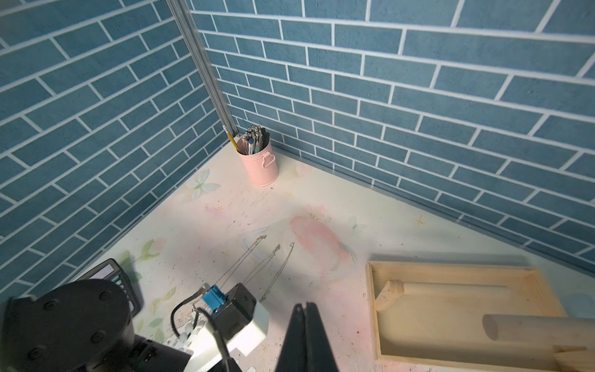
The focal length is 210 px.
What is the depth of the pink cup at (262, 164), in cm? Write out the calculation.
Physical size ≈ 8.4 cm
Edges: (246, 171), (275, 160)
Size in pixels = √((275 - 246)² + (171 - 160)²) = 31 px
Distance = focal length · physical size / size in pixels = 210 · 8.4 / 31 = 56.9 cm
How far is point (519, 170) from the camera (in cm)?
36.2
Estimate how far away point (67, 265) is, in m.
0.540
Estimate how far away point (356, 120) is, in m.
0.479
